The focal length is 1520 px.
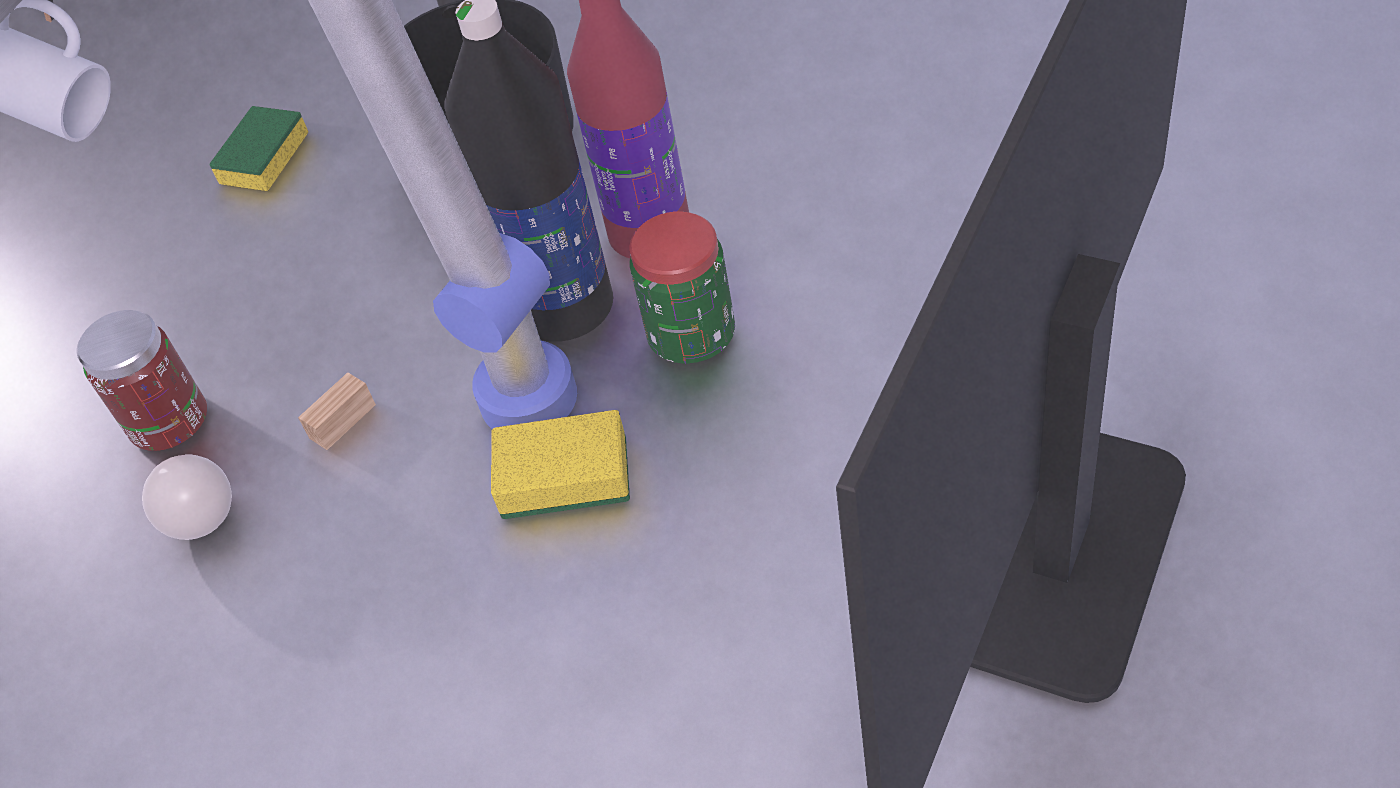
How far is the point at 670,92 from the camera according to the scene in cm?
147.9

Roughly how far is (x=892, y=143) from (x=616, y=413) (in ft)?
1.313

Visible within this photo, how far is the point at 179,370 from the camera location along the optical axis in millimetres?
1239

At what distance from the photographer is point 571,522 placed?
3.840 feet

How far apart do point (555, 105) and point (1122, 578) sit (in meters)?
0.534

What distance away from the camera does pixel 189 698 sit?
111.5cm

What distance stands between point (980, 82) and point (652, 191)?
1.181 feet

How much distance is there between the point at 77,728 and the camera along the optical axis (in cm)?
111.2

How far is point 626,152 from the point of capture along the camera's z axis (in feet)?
4.073

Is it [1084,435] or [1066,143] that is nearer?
[1066,143]

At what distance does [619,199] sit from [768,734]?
0.482 metres

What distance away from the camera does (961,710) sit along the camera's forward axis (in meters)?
1.030

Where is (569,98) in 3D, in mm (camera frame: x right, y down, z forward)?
(-125, -283, 1455)

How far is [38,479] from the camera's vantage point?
1269 mm

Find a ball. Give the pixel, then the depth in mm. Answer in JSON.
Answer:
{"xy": [186, 497], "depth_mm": 1161}

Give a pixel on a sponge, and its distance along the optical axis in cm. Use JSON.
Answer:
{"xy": [259, 148], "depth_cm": 146.4}

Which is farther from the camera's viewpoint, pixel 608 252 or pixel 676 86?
pixel 676 86

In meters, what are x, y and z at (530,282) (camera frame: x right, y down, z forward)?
(-0.127, -0.084, 1.140)
